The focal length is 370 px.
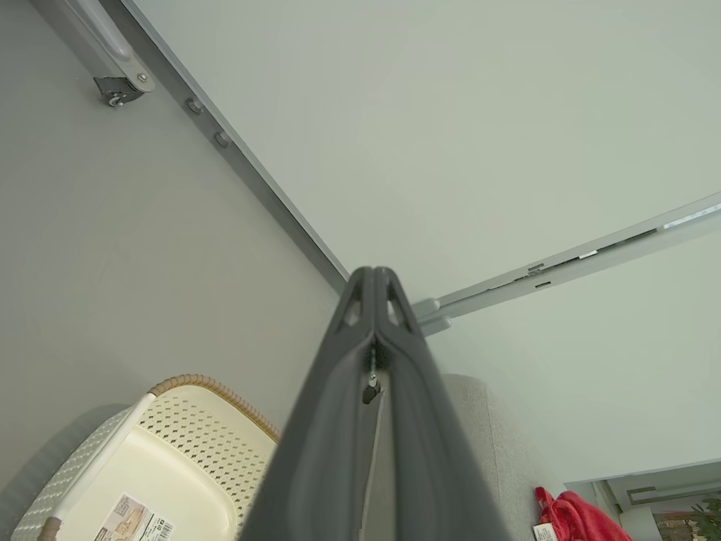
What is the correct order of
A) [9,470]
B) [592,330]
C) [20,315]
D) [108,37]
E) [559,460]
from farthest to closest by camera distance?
[559,460]
[592,330]
[108,37]
[20,315]
[9,470]

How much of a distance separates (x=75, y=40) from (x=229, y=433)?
71.0 centimetres

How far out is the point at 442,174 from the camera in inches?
31.14

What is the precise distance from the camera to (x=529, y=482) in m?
0.63

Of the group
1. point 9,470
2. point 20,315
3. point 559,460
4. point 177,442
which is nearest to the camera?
point 9,470

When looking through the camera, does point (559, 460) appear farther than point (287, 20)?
Yes

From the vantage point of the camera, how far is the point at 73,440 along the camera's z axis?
0.43m

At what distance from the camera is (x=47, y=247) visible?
1.616 ft

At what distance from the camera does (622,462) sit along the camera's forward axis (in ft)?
4.14

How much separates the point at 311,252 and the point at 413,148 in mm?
411

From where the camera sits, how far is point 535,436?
1248 mm

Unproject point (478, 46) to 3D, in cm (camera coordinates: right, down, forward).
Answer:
(20.8, -39.4, 65.0)

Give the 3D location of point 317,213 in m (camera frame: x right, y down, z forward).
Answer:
(-0.102, -0.135, 0.890)

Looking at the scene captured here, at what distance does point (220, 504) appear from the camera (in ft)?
1.75

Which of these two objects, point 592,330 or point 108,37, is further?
point 592,330

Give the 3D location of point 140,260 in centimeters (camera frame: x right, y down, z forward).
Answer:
(-36.1, -1.7, 60.1)

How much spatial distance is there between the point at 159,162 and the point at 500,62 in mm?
660

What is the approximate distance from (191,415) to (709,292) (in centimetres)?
112.2

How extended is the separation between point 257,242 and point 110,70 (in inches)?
16.43

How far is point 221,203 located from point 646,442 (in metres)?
1.52

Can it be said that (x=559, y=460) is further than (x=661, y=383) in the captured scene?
Yes

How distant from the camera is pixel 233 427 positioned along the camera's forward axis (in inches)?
19.09

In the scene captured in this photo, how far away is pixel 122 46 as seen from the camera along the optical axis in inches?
24.55
